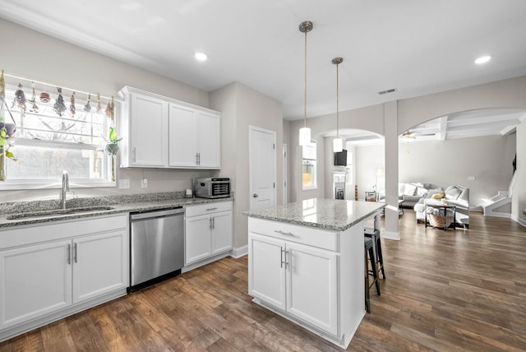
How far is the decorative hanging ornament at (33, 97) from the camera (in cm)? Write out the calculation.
Opposite edges: (31, 82), (34, 112)
Real size ≈ 30.6 cm
Apparent size = √((34 - 31)² + (112 - 82)²) = 30 px
Focal length ≈ 220 px
Distance from the camera = focal length × real size / apparent size = 220 × 30.6 / 30 = 224.4 cm
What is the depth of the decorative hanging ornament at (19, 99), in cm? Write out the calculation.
Opposite edges: (19, 82), (13, 108)
Real size ≈ 26.1 cm
Apparent size = √((19 - 13)² + (108 - 82)²) = 27 px
Distance from the camera = focal length × real size / apparent size = 220 × 26.1 / 27 = 212.7 cm
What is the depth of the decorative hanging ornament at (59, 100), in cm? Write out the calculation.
Opposite edges: (56, 88), (63, 115)
Real size ≈ 29.9 cm
Apparent size = √((63 - 56)² + (115 - 88)²) = 28 px
Distance from the camera = focal length × real size / apparent size = 220 × 29.9 / 28 = 234.9 cm
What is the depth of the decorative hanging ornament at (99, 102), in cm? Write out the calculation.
Opposite edges: (99, 93), (99, 111)
Real size ≈ 22.6 cm
Apparent size = 111 - 93 = 18 px
Distance from the camera = focal length × real size / apparent size = 220 × 22.6 / 18 = 276.2 cm
